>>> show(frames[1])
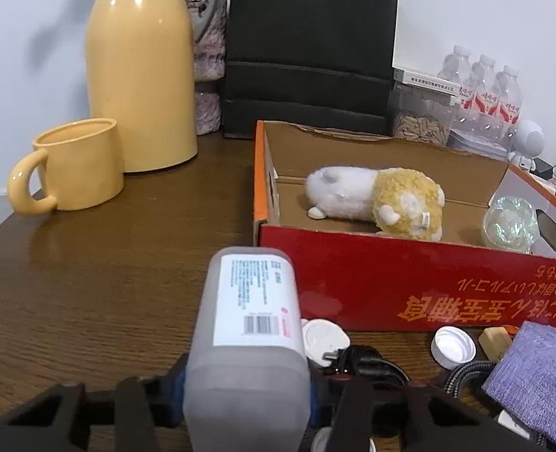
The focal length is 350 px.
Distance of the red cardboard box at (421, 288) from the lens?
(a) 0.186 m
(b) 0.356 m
a
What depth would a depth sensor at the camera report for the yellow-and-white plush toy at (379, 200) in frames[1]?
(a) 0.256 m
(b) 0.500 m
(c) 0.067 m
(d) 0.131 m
a
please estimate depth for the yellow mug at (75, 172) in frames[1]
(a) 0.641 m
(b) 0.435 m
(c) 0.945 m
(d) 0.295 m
d
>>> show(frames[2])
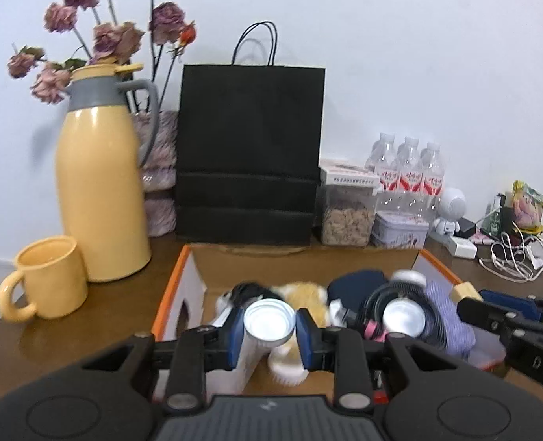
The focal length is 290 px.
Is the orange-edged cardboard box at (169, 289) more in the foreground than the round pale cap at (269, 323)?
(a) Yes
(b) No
b
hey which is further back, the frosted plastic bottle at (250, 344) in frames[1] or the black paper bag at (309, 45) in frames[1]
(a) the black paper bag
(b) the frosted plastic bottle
a
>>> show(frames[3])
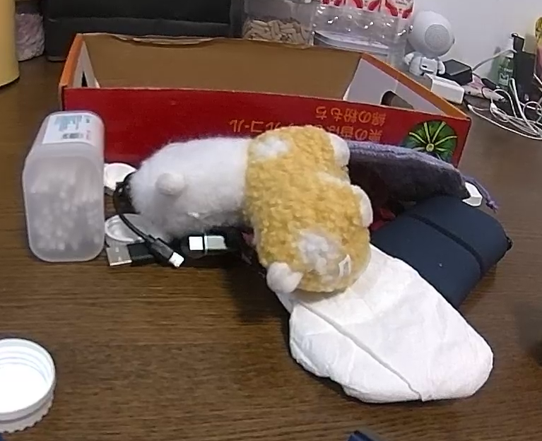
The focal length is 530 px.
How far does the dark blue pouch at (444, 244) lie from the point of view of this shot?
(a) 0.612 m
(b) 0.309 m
b
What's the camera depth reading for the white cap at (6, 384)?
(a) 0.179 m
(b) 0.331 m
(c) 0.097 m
a
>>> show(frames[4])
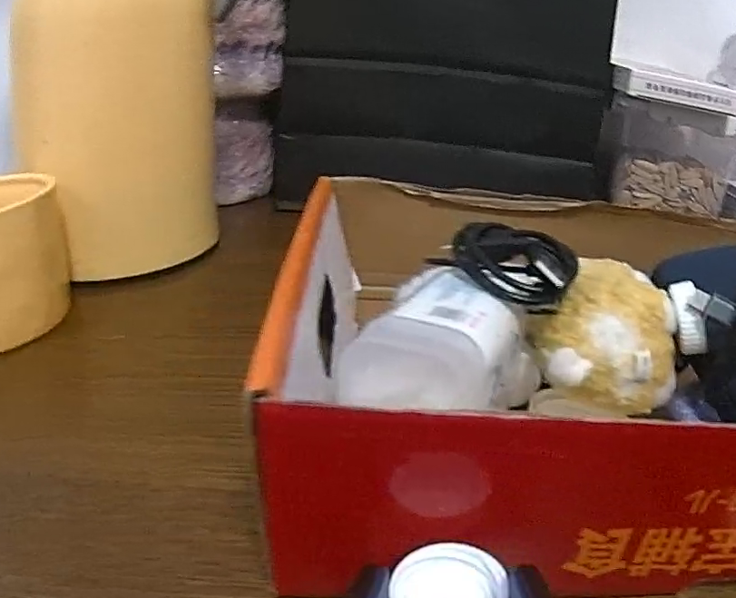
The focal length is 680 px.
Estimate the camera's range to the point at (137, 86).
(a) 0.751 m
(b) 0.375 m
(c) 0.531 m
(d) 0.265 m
b
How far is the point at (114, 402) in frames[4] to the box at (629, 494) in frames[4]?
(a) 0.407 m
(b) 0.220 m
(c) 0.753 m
b
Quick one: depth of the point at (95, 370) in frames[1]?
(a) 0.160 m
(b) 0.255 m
a
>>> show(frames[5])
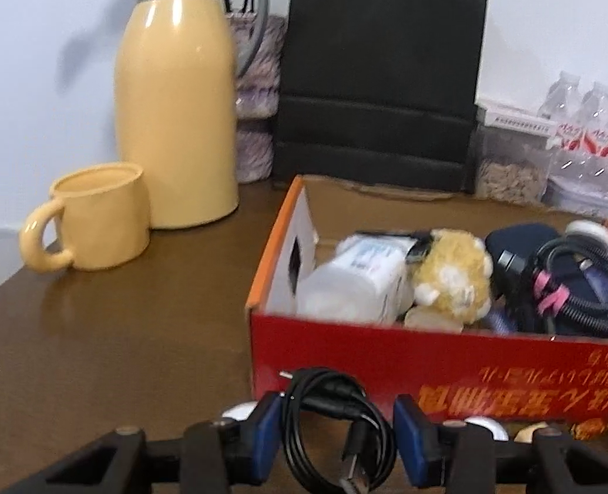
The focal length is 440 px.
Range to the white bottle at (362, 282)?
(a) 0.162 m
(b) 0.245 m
b
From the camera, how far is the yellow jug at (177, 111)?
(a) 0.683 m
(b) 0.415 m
b
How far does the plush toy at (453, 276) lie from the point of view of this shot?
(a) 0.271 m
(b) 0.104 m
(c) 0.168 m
a
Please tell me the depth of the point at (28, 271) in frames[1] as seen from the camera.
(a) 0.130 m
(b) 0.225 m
b
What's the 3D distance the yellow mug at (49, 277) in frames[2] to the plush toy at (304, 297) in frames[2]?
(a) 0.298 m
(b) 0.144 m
a
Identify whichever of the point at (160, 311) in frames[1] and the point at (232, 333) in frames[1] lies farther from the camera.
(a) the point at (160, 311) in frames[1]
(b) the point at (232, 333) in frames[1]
a
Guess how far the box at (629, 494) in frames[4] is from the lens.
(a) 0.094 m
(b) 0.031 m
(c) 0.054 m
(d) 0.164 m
d
